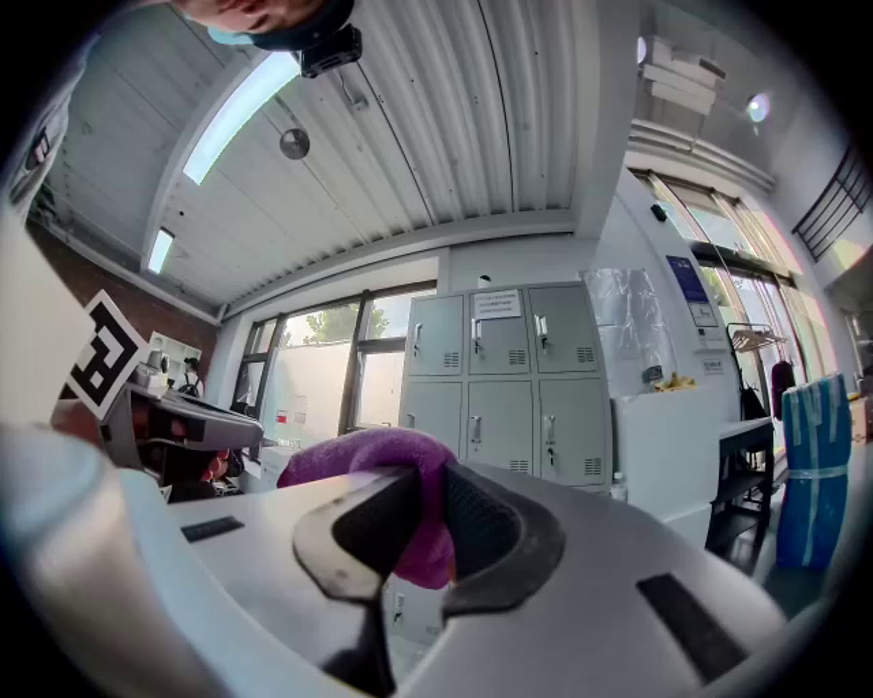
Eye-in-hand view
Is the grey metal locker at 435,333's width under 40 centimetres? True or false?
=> true
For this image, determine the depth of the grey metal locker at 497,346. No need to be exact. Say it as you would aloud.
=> eighty-eight centimetres
